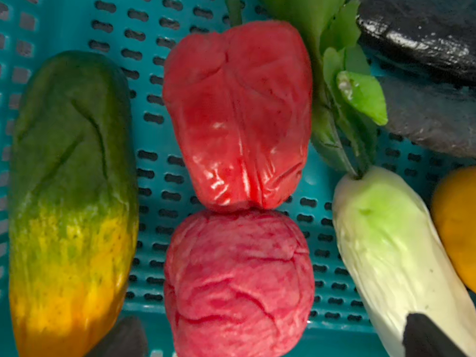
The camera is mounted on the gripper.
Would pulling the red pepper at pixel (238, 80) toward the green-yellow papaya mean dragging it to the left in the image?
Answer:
yes
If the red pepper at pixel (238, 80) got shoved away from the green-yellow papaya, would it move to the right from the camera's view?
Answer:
yes
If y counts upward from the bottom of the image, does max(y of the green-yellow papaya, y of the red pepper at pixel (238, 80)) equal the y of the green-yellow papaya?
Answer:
no
